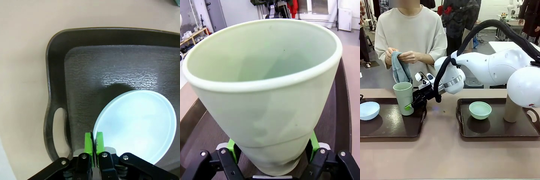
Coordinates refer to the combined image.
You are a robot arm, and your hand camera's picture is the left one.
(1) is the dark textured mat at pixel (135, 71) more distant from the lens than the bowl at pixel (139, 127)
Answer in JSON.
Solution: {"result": true}
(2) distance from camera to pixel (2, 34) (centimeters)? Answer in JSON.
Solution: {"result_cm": 16.4}
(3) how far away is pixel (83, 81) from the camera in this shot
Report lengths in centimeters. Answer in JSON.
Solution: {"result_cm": 18.9}
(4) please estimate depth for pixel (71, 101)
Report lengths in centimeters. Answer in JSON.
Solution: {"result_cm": 19.1}
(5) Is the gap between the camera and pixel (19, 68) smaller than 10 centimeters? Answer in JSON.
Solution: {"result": false}
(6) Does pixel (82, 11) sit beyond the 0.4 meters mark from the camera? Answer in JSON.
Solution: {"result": false}
